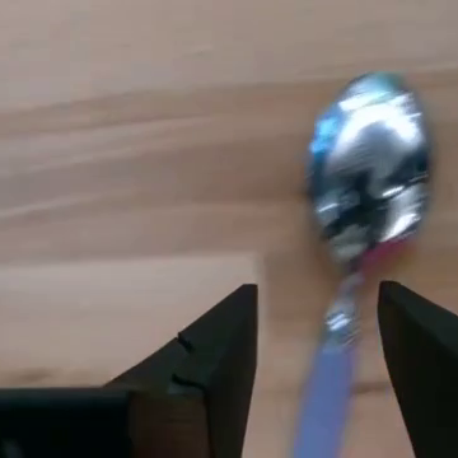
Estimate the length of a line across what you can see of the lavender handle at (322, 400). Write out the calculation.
Real span ~ 1.6 cm
Opposite edges: (304, 397), (348, 405)
Apparent span = sqrt((348 - 304)**2 + (405 - 397)**2) = 45 px
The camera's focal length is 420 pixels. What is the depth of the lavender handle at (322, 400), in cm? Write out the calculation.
Distance = focal length * real span / apparent span = 420 * 1.6 / 45 = 14.9 cm
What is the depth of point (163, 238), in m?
0.139
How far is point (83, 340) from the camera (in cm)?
15.7
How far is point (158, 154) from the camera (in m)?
0.131
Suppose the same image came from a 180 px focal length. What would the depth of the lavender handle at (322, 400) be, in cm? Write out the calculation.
Distance = focal length * real span / apparent span = 180 * 1.6 / 45 = 6.4 cm
